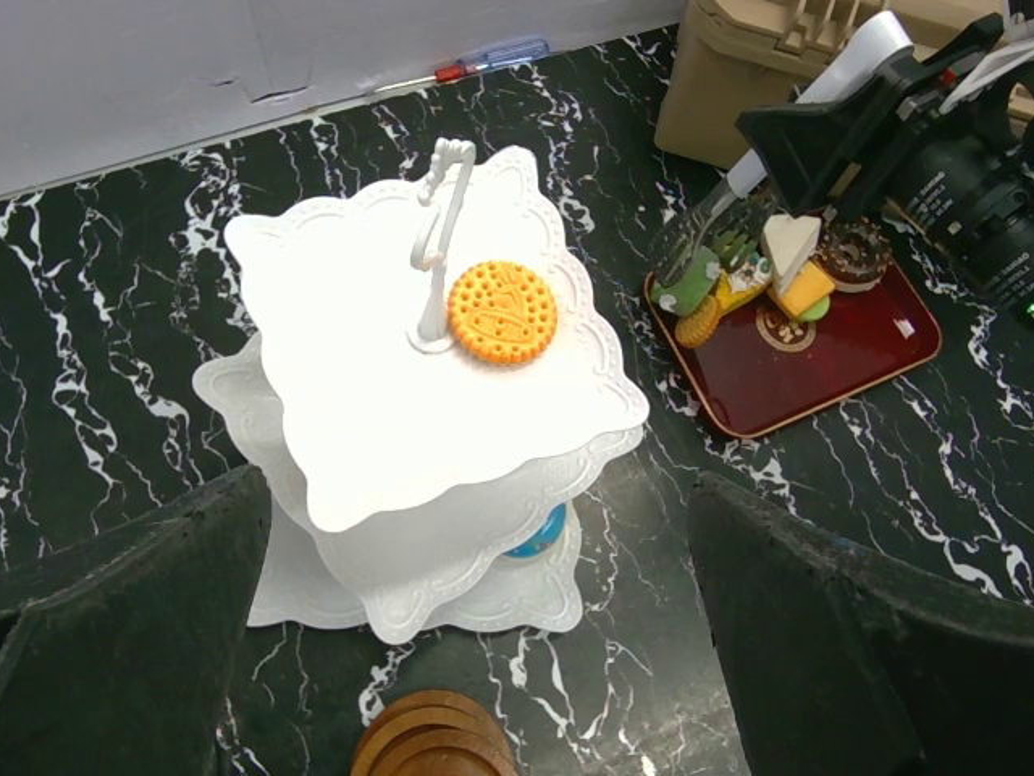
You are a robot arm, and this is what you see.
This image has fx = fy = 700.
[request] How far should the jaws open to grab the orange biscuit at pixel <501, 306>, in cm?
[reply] 4.8 centimetres.
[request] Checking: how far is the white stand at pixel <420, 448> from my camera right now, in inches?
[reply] 11.1 inches.
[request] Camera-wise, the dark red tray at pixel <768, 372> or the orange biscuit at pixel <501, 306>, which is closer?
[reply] The orange biscuit.
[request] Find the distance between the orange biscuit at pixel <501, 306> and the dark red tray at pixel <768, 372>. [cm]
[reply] 38.0 centimetres.
